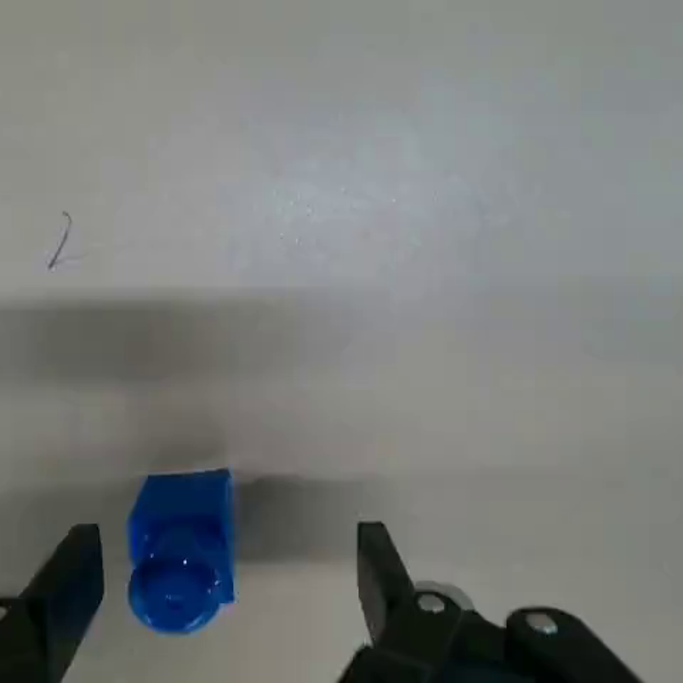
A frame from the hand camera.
More than 0.6 in wide: is that true of the blue block? -> Yes.
